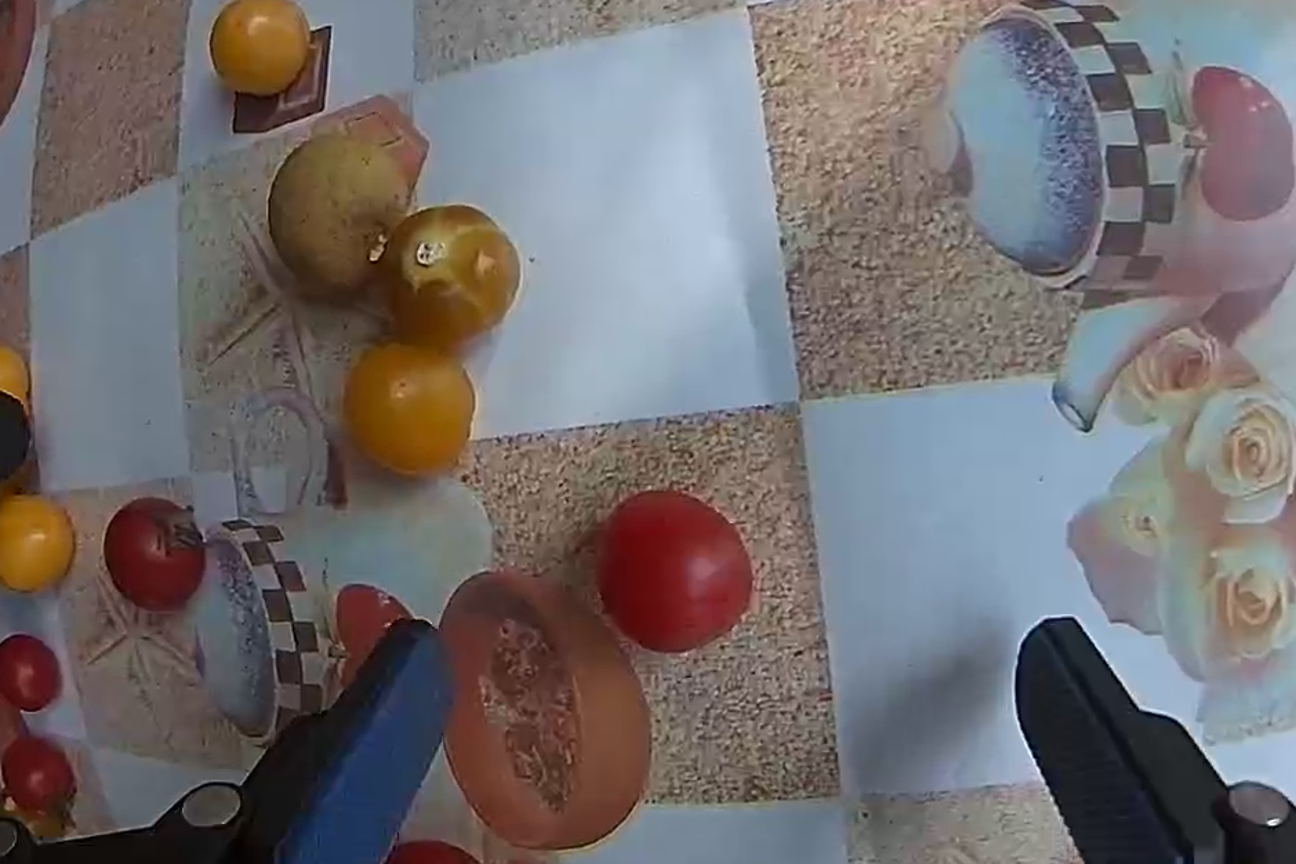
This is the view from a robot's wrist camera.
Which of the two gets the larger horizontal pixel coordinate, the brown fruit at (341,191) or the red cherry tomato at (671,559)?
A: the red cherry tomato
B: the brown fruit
A
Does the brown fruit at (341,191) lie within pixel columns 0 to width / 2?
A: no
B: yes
B
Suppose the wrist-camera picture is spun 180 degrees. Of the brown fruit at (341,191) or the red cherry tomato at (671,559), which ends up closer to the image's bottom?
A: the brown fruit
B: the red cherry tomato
A
